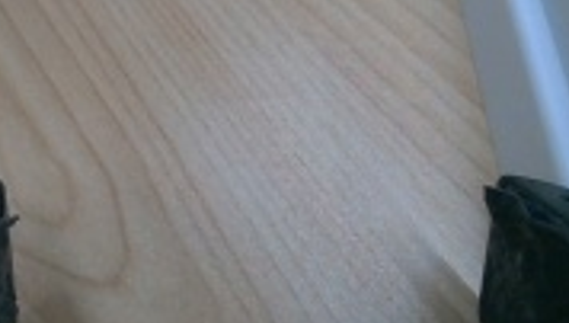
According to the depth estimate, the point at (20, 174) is 0.11 m from the camera.
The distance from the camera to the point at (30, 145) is 0.12 m.
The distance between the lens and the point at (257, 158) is 0.12 m.
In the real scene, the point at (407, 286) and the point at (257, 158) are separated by 0.03 m, point to point.
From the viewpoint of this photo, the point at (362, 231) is 0.11 m away.
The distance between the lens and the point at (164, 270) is 0.11 m.
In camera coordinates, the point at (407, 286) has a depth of 0.11 m.
